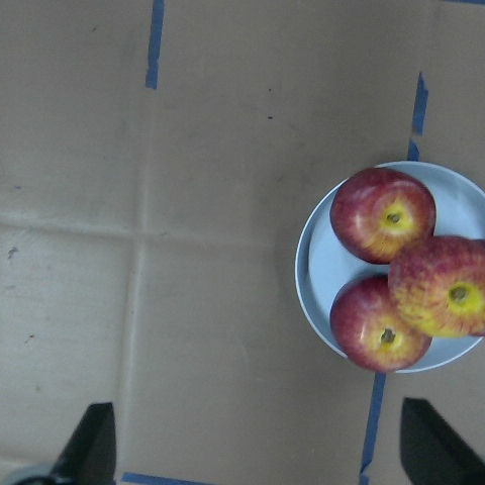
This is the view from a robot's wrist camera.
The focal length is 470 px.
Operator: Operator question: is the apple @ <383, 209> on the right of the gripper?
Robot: yes
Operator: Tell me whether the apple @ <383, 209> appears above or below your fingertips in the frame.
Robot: above
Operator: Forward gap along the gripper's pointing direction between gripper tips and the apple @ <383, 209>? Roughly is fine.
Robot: approx. 19 centimetres
